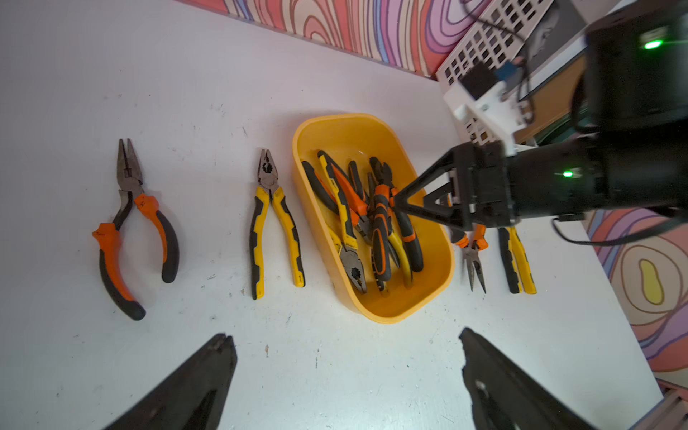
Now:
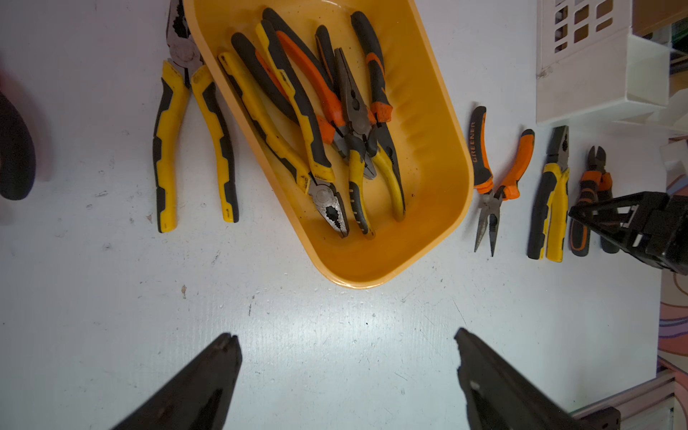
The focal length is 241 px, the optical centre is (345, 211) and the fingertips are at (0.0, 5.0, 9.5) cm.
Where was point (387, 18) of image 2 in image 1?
[387, 154]
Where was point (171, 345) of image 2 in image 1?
[258, 405]
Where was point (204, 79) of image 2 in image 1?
[281, 194]
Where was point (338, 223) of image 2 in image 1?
[360, 281]
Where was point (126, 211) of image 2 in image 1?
[227, 288]
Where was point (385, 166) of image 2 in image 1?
[397, 244]
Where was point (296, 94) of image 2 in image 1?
[339, 192]
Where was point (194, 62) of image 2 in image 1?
[274, 185]
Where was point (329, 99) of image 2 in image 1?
[355, 199]
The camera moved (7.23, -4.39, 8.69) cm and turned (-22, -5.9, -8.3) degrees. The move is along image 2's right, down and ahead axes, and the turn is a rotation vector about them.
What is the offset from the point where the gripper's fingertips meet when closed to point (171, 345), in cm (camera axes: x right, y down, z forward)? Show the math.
In image 1: (258, 405)
Lens distortion: small
Corrected for the turn = (258, 405) rotated by (22, 5.9, 8.3) degrees = (282, 272)
Disparity in x = 282 - 171 = 111 px
Pixels from centre = 282 - 345 = -63 px
Depth = (focal length * move right - pixels from centre * move ahead) / disparity = (241 * 7.23 - (-63) * 8.69) / 111 = (1742.43 - (-547.47)) / 111 = 2289.9 / 111 = 20.6 cm
Right of the camera ≈ -14.9 cm
Down from the camera ≈ 10.8 cm
Offset = (right, down, depth) - fingertips = (-14.9, 10.8, 20.6) - (0.0, 5.0, 9.5) = (-14.9, 5.8, 11.1) cm
Would the fingertips close on that exact spot? no
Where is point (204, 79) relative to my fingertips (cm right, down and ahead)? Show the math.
In image 1: (281, 194)
Lens distortion: small
Corrected for the turn = (281, 194) rotated by (22, 5.9, 8.3) degrees = (312, 87)
Disparity in x = 312 - 204 = 108 px
Pixels from centre = 312 - 345 = -33 px
Depth = (focal length * move right - pixels from centre * move ahead) / disparity = (241 * 7.23 - (-33) * 8.69) / 108 = (1742.43 - (-286.77)) / 108 = 2029.2 / 108 = 18.8 cm
Right of the camera ≈ -11.0 cm
Down from the camera ≈ -9.7 cm
Offset = (right, down, depth) - fingertips = (-11.0, -9.7, 18.8) - (0.0, 5.0, 9.5) = (-11.0, -14.7, 9.3) cm
Would the fingertips close on that exact spot? no
